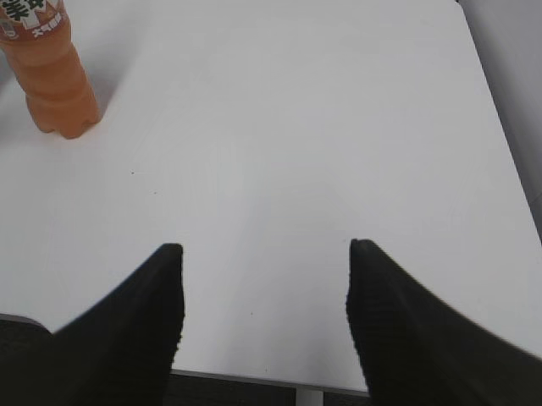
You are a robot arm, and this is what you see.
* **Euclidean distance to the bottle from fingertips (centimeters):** 32
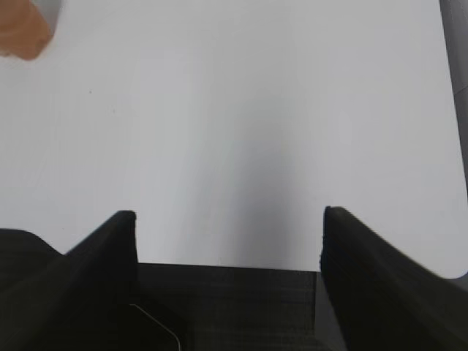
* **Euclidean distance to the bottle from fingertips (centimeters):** 34
